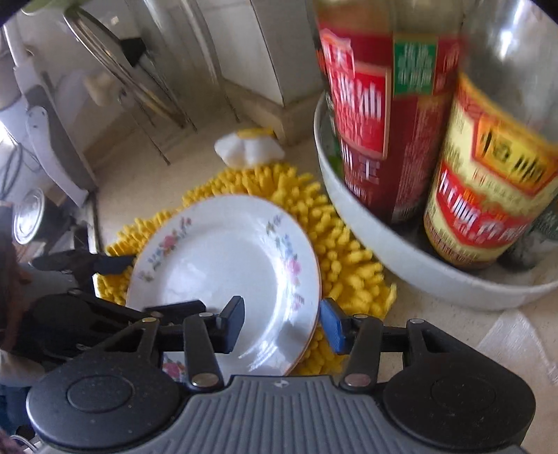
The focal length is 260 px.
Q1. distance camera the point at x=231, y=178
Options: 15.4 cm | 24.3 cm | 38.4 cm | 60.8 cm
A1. 24.3 cm

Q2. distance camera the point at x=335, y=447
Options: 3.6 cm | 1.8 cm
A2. 3.6 cm

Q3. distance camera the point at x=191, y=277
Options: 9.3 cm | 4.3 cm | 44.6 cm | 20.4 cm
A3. 20.4 cm

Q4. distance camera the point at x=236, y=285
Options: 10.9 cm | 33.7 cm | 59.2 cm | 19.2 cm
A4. 19.2 cm

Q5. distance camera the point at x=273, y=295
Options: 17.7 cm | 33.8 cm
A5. 17.7 cm

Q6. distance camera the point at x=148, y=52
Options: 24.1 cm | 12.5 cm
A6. 24.1 cm

